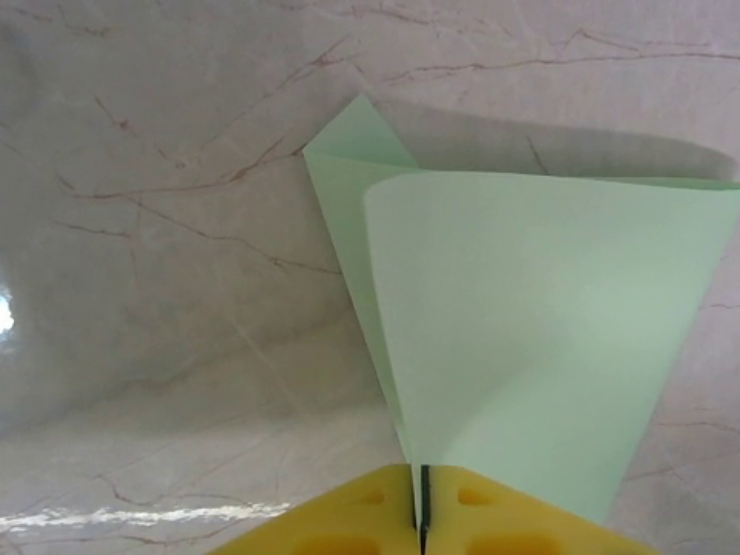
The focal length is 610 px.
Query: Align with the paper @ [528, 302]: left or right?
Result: Hmm, right.
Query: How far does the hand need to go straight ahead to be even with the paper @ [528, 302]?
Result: Close to 2.7 cm.
